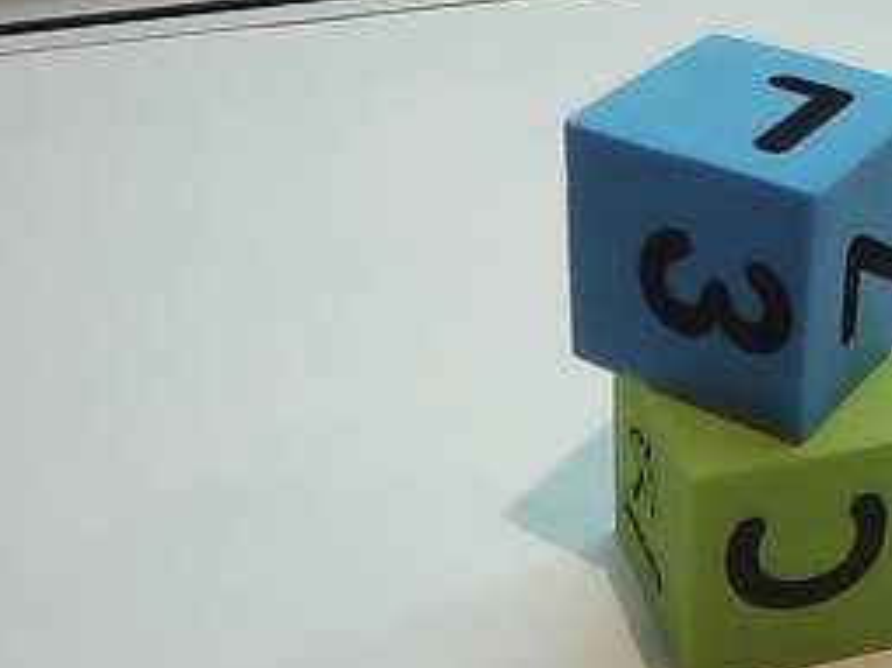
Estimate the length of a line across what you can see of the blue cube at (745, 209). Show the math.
Real size: about 6.8 cm
Endpoints: (701, 403), (782, 49)
Size in pixels = sqrt((782 - 701)^2 + (403 - 49)^2) = 363 px
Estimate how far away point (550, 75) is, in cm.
53.5
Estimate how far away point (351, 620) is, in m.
0.32
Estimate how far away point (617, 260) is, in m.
0.28
